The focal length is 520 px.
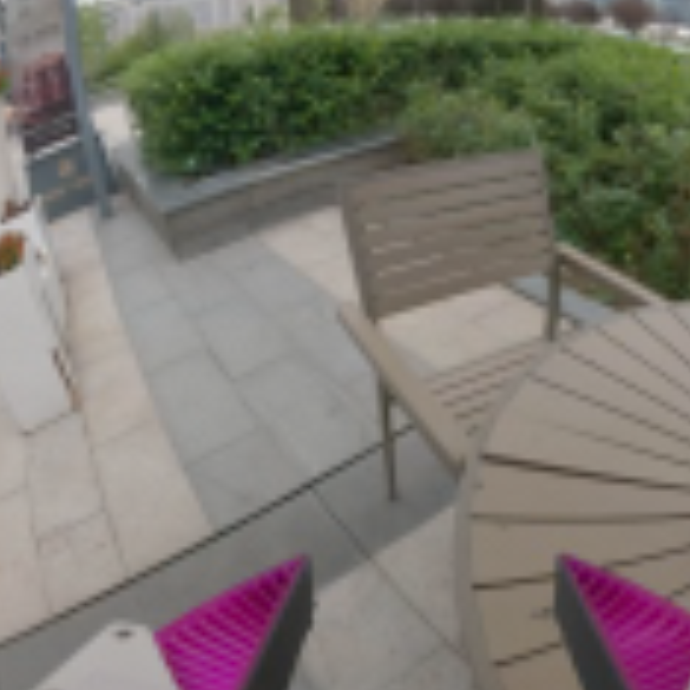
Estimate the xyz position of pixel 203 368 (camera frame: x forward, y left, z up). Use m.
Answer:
(2.027, 0.574, -0.088)

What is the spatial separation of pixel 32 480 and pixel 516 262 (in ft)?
5.850

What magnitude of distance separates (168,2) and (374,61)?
2.381 meters

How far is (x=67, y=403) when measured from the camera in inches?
73.68

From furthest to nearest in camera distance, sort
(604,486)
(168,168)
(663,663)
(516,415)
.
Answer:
(168,168) > (516,415) > (604,486) > (663,663)

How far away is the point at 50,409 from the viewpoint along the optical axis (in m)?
1.831

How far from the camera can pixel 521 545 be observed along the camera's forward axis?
40.9 cm

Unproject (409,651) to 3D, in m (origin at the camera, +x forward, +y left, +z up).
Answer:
(1.066, -0.128, -0.726)

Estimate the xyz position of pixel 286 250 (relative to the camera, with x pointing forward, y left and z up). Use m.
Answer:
(2.803, 0.333, 0.517)

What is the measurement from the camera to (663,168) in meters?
1.802

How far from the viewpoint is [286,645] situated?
0.118 m

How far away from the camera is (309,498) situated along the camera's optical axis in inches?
58.38

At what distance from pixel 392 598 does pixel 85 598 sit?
0.898 metres

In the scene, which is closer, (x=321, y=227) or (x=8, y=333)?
(x=8, y=333)

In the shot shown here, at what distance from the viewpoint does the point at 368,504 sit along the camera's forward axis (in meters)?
1.440

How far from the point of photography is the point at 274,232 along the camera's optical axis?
3039mm

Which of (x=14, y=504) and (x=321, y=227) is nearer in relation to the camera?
(x=14, y=504)

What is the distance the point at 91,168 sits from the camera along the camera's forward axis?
3537mm

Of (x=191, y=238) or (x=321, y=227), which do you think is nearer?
(x=191, y=238)

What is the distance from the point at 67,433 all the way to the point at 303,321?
1107 mm

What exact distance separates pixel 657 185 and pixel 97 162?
3787mm

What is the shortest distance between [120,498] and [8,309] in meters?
0.828

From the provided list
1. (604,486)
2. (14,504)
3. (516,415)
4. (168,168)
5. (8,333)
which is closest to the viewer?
(604,486)
